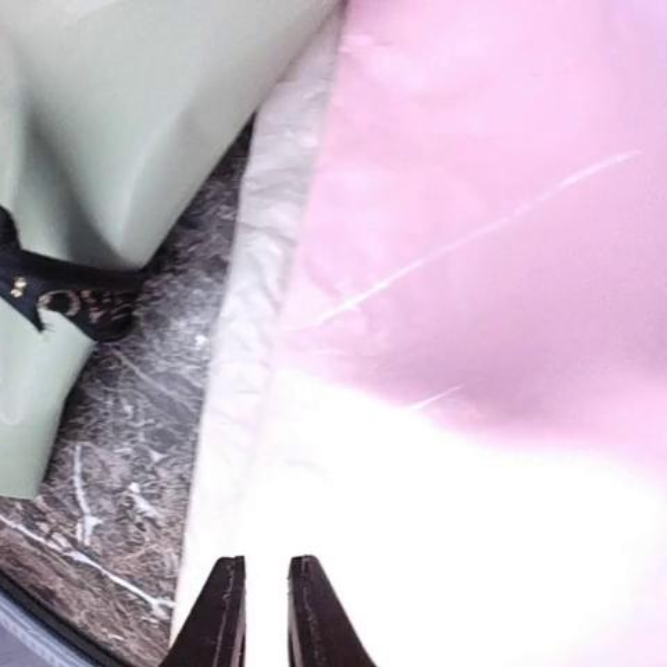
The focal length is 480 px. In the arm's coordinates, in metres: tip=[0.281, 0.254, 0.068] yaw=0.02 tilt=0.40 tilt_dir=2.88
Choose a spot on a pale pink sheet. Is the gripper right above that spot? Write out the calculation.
Pale pink sheet: pixel (489, 443)
Going straight down, the gripper lands at: (330, 458)
Error right in the image ~ 0.045 m
Error up in the image ~ 0.013 m
Image right, in the arm's axes = (cos(yaw), sin(yaw)) = (cos(0.02), sin(0.02)) = (1.000, 0.020)
Image up, in the arm's axes = (-sin(yaw), cos(yaw)) = (-0.020, 1.000)
Move = error right * image right + error up * image up = 0.045 * (1.000, 0.020) + 0.013 * (-0.020, 1.000) = (0.045, 0.014) m
Goal = tip + move = (0.281, 0.254) + (0.045, 0.014) = (0.326, 0.268) m
Distance to move = sqrt(0.045**2 + 0.014**2) = 0.047 m
Lined up (within 0.02 m)? 0.047 >= 0.02, so no
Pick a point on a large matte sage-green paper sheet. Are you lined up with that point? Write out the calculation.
Large matte sage-green paper sheet: pixel (116, 100)
Going straight down, the gripper lands at: (330, 458)
Error right in the image ~ -0.041 m
Error up in the image ~ 0.097 m
Image right, in the arm's axes = (cos(yaw), sin(yaw)) = (cos(0.02), sin(0.02)) = (1.000, 0.020)
Image up, in the arm's axes = (-sin(yaw), cos(yaw)) = (-0.020, 1.000)
Move = error right * image right + error up * image up = -0.041 * (1.000, 0.020) + 0.097 * (-0.020, 1.000) = (-0.043, 0.096) m
Goal = tip + move = (0.281, 0.254) + (-0.043, 0.096) = (0.238, 0.350) m
Distance to move = sqrt((-0.043)**2 + 0.096**2) = 0.105 m
Lined up (within 0.02 m)? 0.105 >= 0.02, so no
